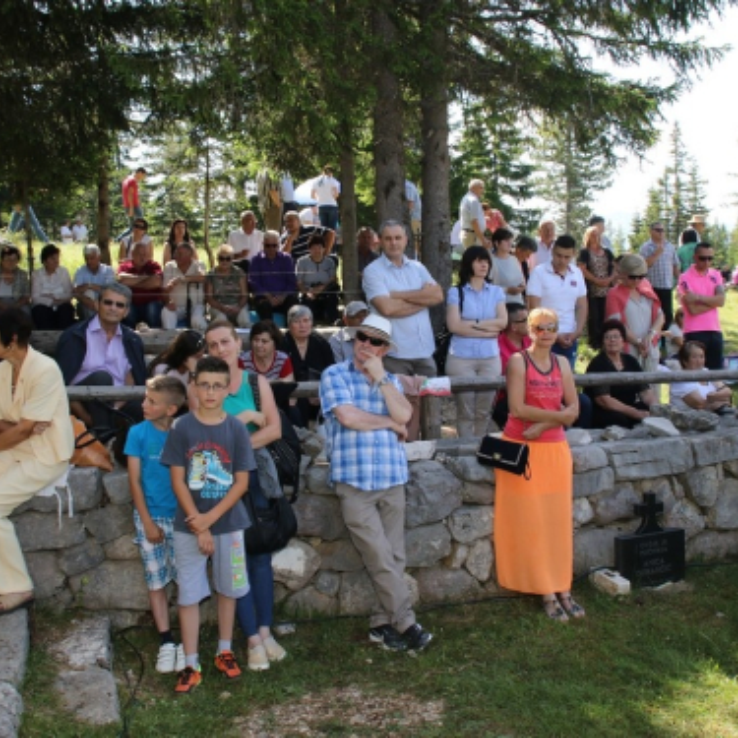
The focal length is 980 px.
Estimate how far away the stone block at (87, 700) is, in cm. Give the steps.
Edges: (54, 689), (117, 689)
Real span: about 27.7 cm
Span in pixels = 117 - 54 = 63 px
Distance = focal length * real span / span in pixels = 980 * 27.7 / 63 = 430.9 cm
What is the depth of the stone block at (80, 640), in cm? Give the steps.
Edges: (48, 650), (111, 650)
Real span: about 30.8 cm
Span in pixels = 111 - 48 = 63 px
Distance = focal length * real span / span in pixels = 980 * 30.8 / 63 = 479.1 cm
